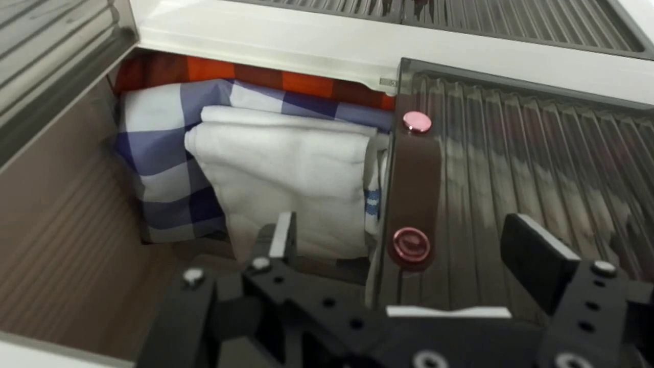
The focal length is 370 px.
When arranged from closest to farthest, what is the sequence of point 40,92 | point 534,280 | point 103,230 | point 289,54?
1. point 534,280
2. point 40,92
3. point 289,54
4. point 103,230

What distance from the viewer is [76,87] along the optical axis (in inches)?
8.67

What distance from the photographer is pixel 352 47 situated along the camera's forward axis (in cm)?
25.9

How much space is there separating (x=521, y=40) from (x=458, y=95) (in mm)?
102

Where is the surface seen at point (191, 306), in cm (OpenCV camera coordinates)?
(-3.5, 3.1, 9.6)

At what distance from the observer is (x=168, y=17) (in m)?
0.275

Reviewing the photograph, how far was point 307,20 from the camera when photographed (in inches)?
11.09

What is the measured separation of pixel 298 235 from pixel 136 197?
0.484 feet

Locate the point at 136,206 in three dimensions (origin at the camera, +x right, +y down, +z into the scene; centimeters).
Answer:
(-17.4, 1.9, 34.1)

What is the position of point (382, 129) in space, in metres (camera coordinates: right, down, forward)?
(0.042, -0.043, 0.285)

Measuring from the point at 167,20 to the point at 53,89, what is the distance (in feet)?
0.327

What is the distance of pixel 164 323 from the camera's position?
9.0 centimetres

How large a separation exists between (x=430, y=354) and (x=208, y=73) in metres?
0.275

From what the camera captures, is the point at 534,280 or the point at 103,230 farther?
the point at 103,230

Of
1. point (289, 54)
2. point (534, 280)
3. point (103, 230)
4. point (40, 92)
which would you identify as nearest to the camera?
point (534, 280)

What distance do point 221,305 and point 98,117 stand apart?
0.249 meters

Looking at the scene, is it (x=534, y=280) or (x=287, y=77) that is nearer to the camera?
(x=534, y=280)

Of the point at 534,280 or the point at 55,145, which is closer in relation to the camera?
the point at 534,280

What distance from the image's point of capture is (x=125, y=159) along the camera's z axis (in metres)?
0.298

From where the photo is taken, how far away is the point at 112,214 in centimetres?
32.2

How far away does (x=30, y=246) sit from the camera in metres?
0.244

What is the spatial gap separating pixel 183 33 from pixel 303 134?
0.355 feet

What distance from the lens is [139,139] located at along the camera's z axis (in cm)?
29.1
